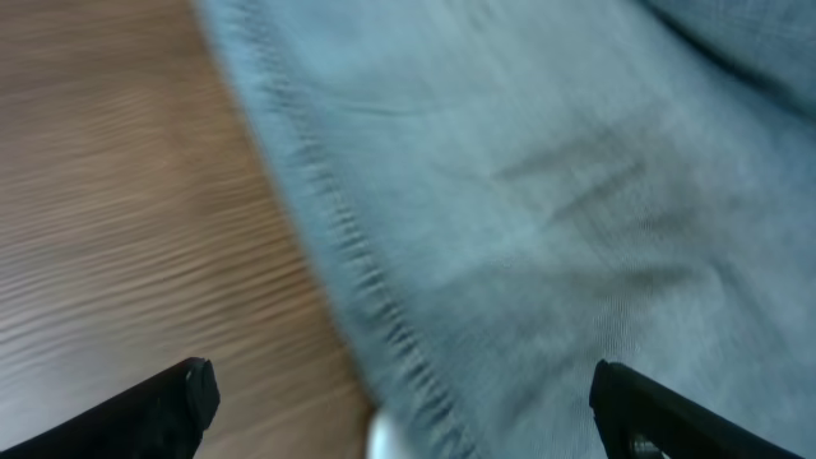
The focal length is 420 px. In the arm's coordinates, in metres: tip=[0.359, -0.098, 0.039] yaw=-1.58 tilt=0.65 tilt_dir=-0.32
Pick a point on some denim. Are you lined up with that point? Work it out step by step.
Denim: at (539, 157)
Spot straight below the gripper: (371, 354)
Gap right in the image ≈ 0.069 m
Gap up in the image ≈ 0.078 m
Image right, in the arm's axes = (cos(yaw), sin(yaw)) = (cos(-1.58), sin(-1.58)) = (-0.009, -1.000)
Image up, in the arm's axes = (-sin(yaw), cos(yaw)) = (1.000, -0.009)
Move = gap right · image right + gap up · image up = 0.069 · (-0.009, -1.000) + 0.078 · (1.000, -0.009) = (0.077, -0.070) m
Goal = tip + move = (0.359, -0.098) + (0.077, -0.070) = (0.436, -0.168) m
Distance to move = √(0.077² + (-0.070)²) = 0.104 m
Lined up (within 0.02 m)? 0.104 ≥ 0.02, so no
